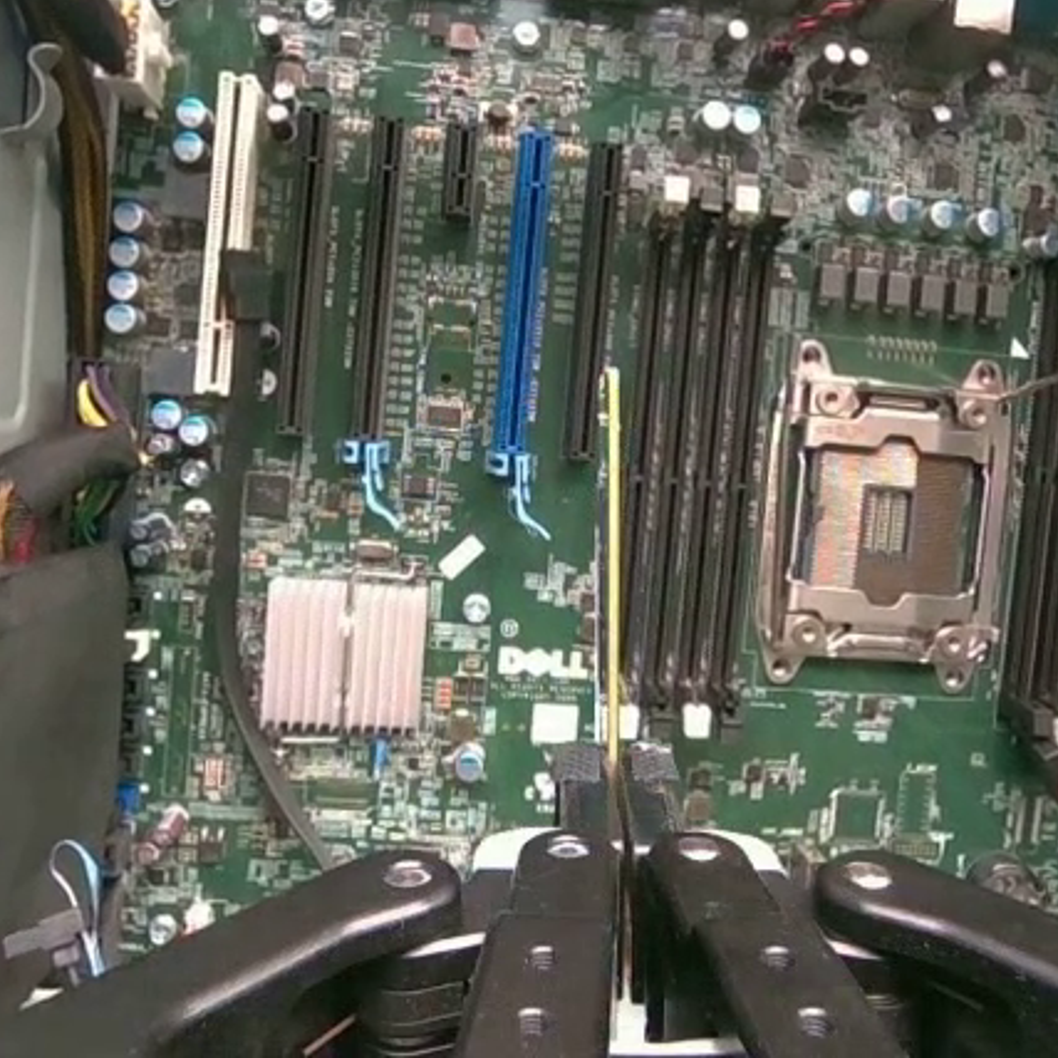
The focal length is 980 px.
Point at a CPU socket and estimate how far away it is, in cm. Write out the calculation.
Location: (883, 543)
Endpoints: (873, 660), (893, 386)
Apparent size = √((893 − 873)² + (660 − 386)²) = 275 px
Actual size ≈ 8.3 cm
Depth = focal length × actual size ÷ apparent size = 980 × 8.3 ÷ 275 = 29.6 cm
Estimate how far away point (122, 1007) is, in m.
0.077
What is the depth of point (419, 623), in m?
0.277
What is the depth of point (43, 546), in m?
0.213
